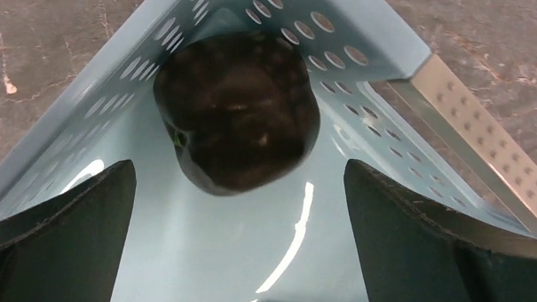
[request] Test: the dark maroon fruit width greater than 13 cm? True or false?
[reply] False
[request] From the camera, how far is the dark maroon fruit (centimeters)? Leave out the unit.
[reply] 13.0
